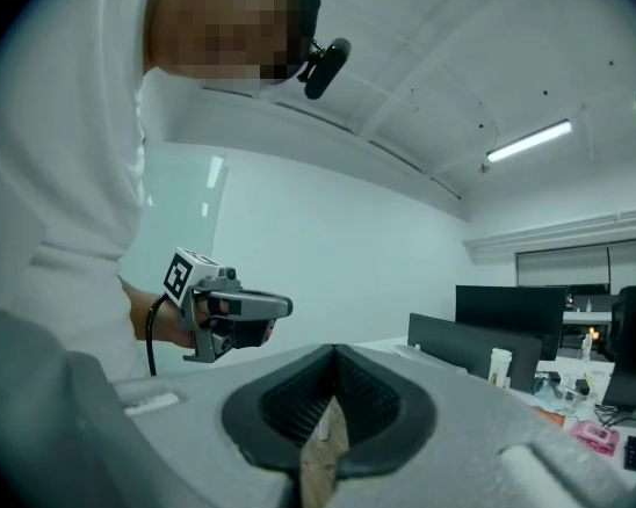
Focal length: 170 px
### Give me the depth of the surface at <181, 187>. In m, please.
Close to 1.46 metres.

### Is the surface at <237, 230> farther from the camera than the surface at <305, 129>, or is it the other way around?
The surface at <305, 129> is the farther one.

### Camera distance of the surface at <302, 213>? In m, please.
Roughly 1.83 metres from the viewpoint.

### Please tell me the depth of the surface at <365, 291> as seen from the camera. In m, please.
About 1.91 metres from the camera.

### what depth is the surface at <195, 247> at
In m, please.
I'd say 1.44 metres.

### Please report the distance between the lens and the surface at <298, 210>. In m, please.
1.82 metres or so.

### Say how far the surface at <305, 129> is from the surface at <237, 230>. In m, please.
Roughly 1.65 metres.

